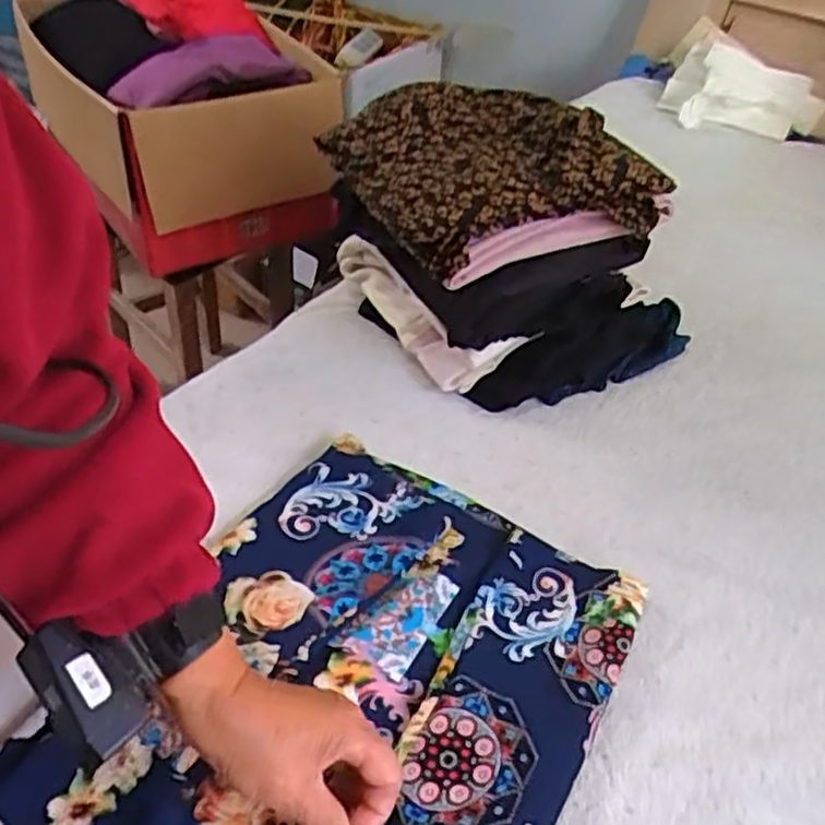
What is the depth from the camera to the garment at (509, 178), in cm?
72.3
